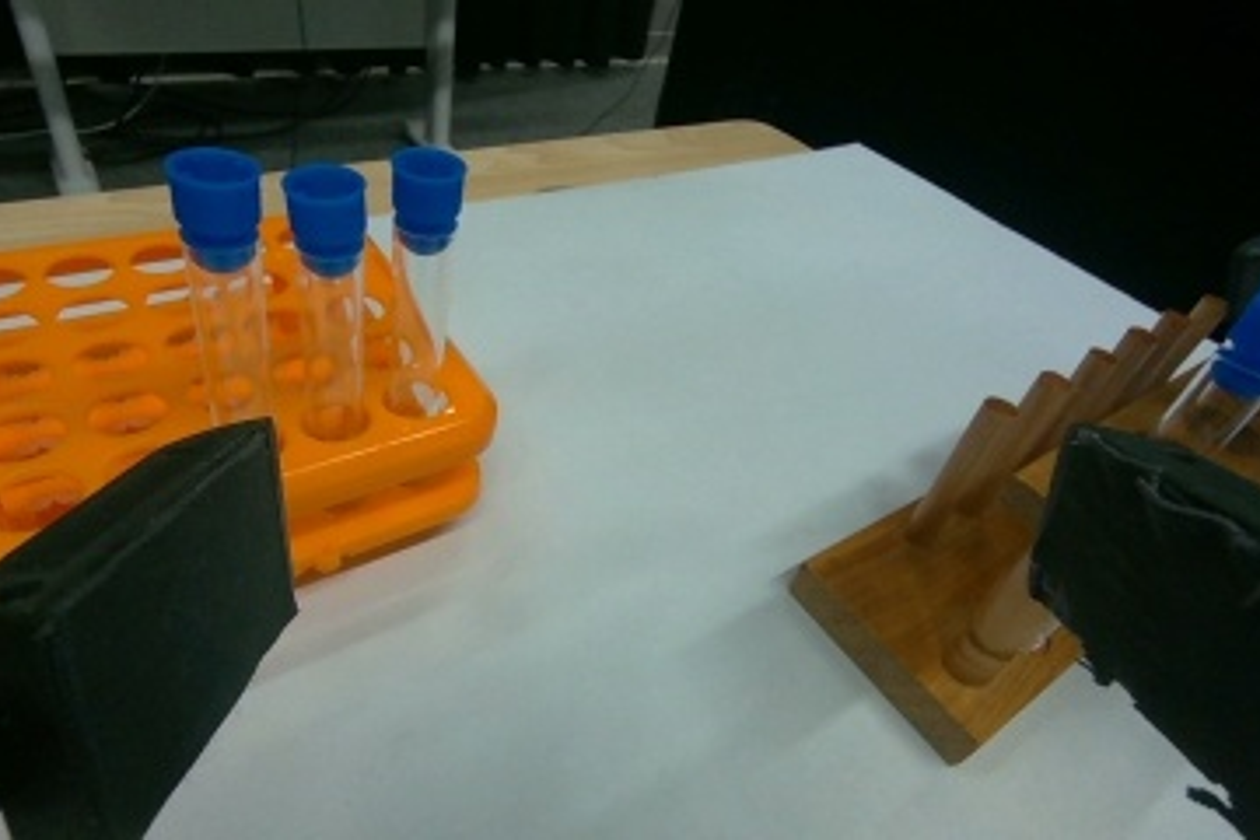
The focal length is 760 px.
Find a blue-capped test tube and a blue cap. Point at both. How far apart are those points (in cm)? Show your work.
Blue-capped test tube: at (215, 176), depth ≈ 14.2 cm
Blue cap: at (323, 183), depth ≈ 15.6 cm
Offset across the image ≈ 1.6 cm
Depth offset = 15.6 − 14.2 = 1.4 cm
Straight-line distance = √(offset across the image² + depth offset²) = √(1.6² + 1.4²) = 2.1 cm
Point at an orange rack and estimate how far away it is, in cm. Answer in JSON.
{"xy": [22, 365], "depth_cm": 19.6}
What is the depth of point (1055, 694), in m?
0.233
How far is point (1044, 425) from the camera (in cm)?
24.1
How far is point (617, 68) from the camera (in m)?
2.554
